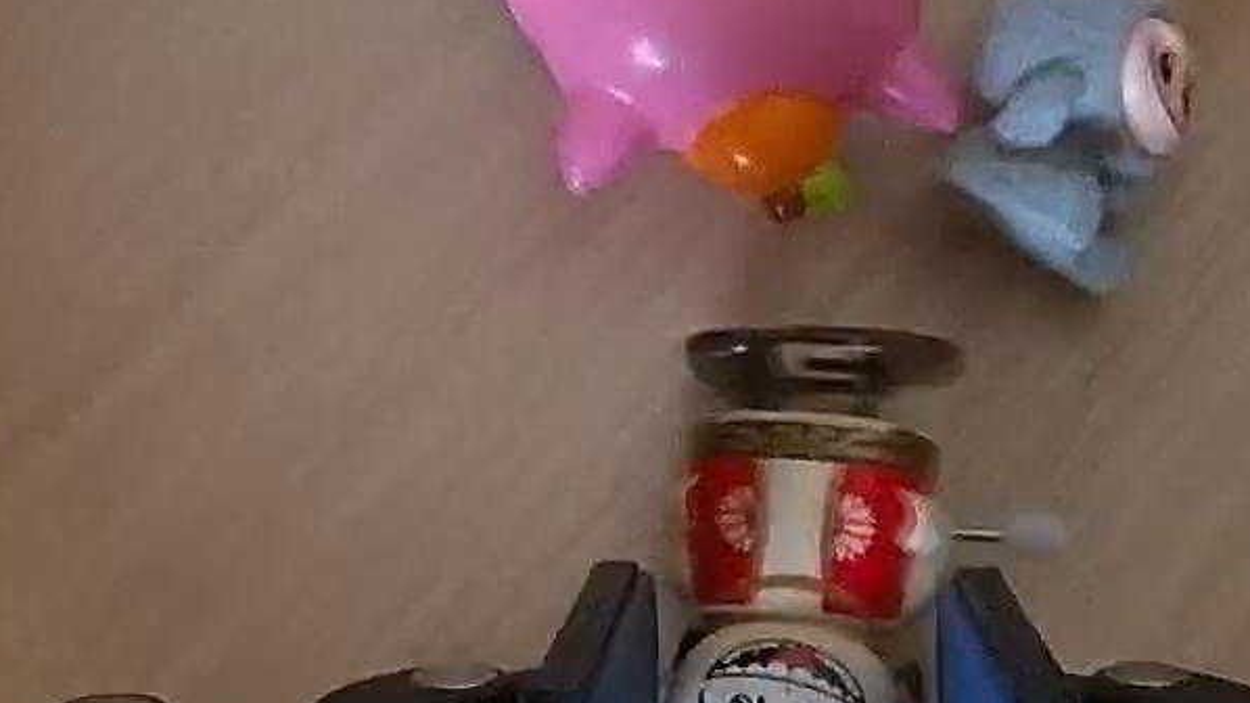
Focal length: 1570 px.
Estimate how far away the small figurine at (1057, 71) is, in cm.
18.6
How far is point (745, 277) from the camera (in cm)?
18.4
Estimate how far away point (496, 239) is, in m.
0.18
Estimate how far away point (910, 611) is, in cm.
13.7
